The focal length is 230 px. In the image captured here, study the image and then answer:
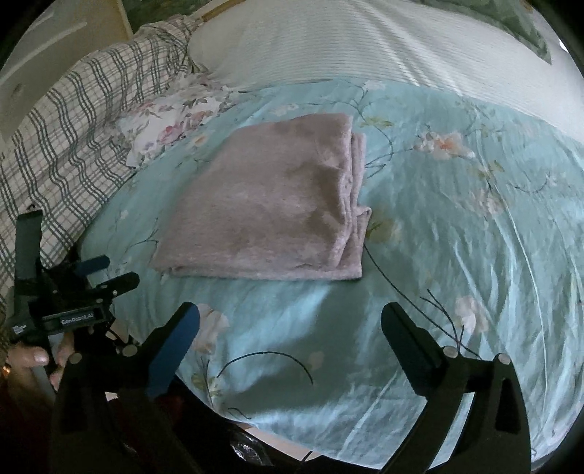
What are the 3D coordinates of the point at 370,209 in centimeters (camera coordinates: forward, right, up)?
(24.6, 9.3, 3.7)

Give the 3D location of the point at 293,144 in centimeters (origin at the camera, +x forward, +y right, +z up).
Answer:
(29.0, 0.6, 13.4)

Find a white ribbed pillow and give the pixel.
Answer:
(365, 40)

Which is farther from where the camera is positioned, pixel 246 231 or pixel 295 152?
pixel 295 152

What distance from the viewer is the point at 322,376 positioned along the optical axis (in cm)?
14.4

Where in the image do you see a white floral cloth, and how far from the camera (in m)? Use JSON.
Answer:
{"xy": [172, 124], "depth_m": 0.569}

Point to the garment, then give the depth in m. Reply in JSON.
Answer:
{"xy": [270, 204], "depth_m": 0.228}

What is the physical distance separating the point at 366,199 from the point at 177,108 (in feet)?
2.188

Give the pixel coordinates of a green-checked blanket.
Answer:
(73, 120)

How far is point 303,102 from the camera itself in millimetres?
481

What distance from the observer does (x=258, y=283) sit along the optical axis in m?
0.211

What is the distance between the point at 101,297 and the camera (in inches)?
5.94

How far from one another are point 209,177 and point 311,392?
0.919 ft

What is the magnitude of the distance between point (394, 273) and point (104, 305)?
25.4cm

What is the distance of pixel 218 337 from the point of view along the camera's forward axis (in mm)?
187

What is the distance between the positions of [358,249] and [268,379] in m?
0.139

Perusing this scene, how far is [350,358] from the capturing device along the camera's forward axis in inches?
5.67

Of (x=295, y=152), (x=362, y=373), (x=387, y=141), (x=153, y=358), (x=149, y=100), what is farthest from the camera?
(x=149, y=100)

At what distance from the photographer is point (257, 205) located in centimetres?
23.0

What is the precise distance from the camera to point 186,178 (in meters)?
0.408

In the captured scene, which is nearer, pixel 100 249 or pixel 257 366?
pixel 257 366
